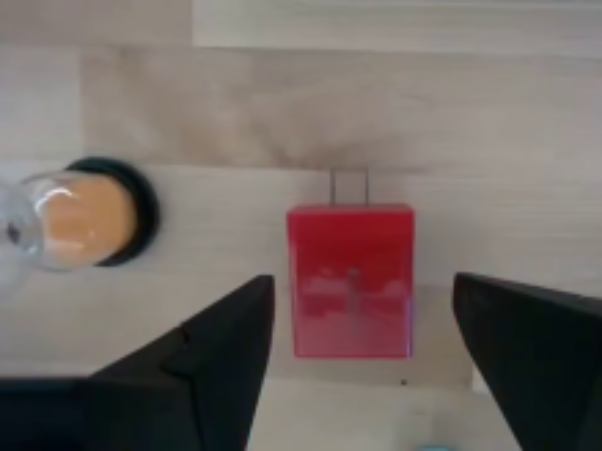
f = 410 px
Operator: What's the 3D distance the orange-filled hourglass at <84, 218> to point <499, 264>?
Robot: 0.161 metres.
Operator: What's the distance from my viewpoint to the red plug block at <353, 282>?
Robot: 0.144 metres.
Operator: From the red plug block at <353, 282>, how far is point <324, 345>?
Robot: 0.026 metres.
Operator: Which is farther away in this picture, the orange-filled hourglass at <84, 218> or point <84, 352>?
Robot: Point <84, 352>.
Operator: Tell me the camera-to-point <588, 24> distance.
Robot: 0.146 metres.
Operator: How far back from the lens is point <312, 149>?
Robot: 0.167 metres.
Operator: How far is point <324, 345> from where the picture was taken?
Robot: 0.149 metres.
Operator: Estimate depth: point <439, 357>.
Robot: 0.173 metres.
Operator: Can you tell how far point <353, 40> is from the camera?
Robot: 0.159 metres.
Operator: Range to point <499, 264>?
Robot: 0.164 metres.
